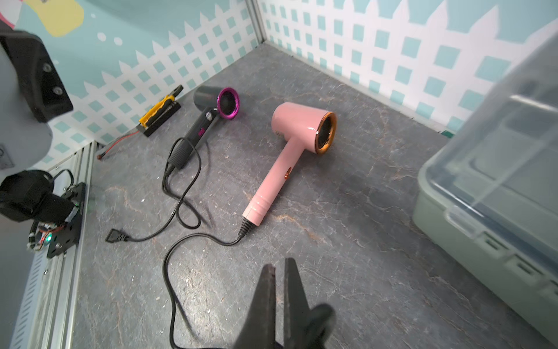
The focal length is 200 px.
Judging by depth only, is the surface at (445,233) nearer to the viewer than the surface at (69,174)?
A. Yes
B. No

A

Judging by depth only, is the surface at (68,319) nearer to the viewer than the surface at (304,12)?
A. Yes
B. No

A

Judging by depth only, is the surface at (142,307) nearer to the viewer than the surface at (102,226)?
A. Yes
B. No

A

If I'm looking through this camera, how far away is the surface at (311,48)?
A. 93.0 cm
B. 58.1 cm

B

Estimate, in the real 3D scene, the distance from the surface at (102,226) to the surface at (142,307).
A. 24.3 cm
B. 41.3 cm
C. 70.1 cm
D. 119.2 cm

A

